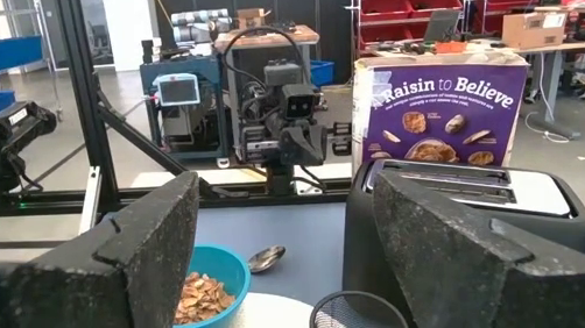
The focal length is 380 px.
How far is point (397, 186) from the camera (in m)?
0.091
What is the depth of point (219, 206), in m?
0.772
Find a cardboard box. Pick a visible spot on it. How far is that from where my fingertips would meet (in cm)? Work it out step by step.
Where the fingertips would meet: pixel (284, 185), depth: about 10.9 cm
Cardboard box: pixel (534, 29), depth: about 275.4 cm
Ahead = object depth - fingertip depth = 275.4 - 10.9 = 264.5 cm
Right of the fingertips: about 209.8 cm
Down from the fingertips: about -69.4 cm
Distance = sqrt(ahead^2 + right^2 + down^2) = sqrt(264.5^2 + 209.8^2 + (-69.4)^2) = 344.7 cm
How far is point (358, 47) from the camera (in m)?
4.248
